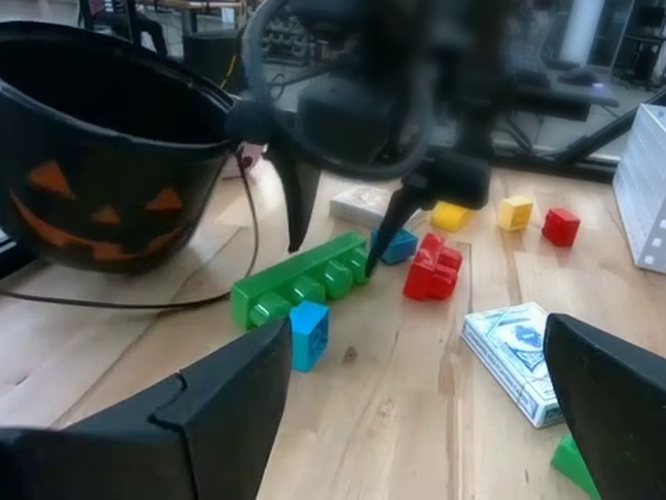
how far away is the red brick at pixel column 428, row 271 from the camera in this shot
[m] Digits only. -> 0.360
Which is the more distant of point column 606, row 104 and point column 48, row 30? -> point column 606, row 104
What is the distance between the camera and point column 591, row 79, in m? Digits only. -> 1.160
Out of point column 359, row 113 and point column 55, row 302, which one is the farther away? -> point column 55, row 302
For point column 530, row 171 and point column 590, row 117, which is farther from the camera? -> point column 590, row 117
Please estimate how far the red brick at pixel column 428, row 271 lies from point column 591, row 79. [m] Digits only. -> 1.127
